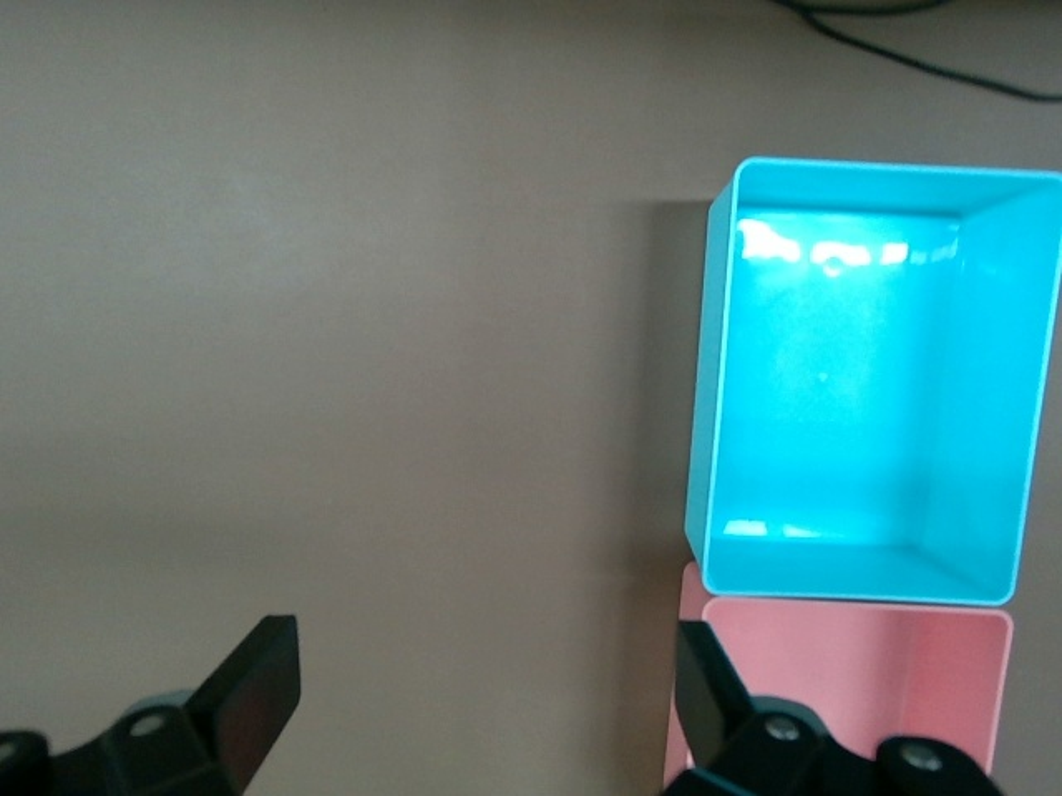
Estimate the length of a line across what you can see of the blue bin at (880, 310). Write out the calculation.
Real size ≈ 32.4 cm
Opposite edges: (857, 598), (890, 165)
Size in pixels = sqrt((890 - 857)^2 + (598 - 165)^2) = 434 px
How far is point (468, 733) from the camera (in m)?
0.614
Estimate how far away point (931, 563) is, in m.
0.556
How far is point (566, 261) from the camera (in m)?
0.558
